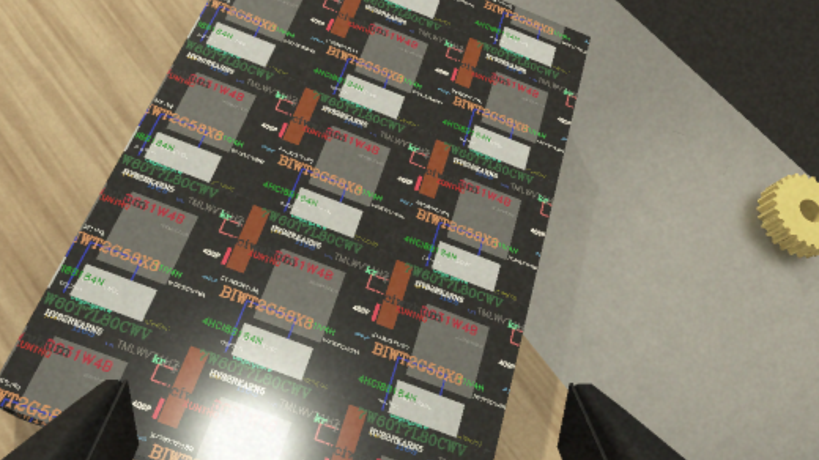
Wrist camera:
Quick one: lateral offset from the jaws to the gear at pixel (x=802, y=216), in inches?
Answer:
8.3 inches to the right.
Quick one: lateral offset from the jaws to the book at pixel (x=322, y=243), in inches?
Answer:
0.4 inches to the left.
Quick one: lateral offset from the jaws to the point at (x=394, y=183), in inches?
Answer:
0.6 inches to the right.
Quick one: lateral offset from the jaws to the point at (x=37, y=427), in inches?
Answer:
4.2 inches to the left.
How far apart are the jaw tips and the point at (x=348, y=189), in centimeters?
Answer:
12.3 centimeters.
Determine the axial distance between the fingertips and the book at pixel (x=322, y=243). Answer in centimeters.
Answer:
10.6 centimeters.
